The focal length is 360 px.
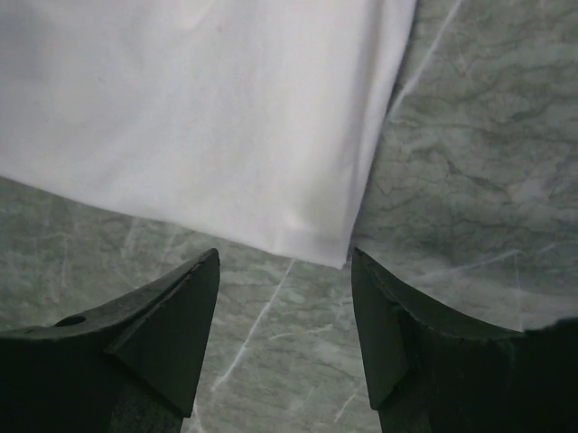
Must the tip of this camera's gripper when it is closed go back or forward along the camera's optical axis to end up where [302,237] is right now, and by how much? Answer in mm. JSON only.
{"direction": "forward", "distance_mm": 36}

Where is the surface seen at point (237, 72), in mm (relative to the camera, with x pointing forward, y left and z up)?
(173, 28, 69)

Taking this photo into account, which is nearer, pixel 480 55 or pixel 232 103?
pixel 480 55

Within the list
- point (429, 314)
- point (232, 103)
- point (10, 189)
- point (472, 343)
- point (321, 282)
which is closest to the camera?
point (472, 343)

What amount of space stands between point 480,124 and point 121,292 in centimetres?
25.8

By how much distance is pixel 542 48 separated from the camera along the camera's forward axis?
139 millimetres

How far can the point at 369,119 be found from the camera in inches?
6.50

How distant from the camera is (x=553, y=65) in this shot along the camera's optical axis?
0.14 m

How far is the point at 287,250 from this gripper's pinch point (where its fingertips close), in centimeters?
4.2

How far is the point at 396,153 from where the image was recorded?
0.554 ft

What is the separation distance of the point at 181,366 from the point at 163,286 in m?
0.02

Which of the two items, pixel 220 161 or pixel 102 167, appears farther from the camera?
pixel 102 167

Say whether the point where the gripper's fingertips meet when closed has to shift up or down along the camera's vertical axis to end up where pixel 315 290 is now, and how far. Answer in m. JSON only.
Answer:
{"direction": "down", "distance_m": 0.025}

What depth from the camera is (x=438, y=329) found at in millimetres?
68

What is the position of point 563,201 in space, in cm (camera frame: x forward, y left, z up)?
(15.2, -11.6, 0.6)

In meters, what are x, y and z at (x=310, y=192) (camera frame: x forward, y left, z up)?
(0.177, -0.007, 0.011)

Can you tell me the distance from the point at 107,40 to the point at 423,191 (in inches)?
7.50

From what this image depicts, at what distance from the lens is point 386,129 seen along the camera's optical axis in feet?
0.55

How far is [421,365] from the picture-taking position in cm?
6.4

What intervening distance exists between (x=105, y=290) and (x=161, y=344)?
0.708 ft

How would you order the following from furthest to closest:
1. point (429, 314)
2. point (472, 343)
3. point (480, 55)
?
1. point (480, 55)
2. point (429, 314)
3. point (472, 343)

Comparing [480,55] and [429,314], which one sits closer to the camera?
[429,314]

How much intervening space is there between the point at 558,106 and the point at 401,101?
0.06 m

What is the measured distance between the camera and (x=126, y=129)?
0.20 metres

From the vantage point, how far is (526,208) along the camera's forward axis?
0.16 metres

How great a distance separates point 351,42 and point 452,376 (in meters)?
0.14

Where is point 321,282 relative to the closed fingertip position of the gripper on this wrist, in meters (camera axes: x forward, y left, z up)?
(0.055, -0.020, -0.021)
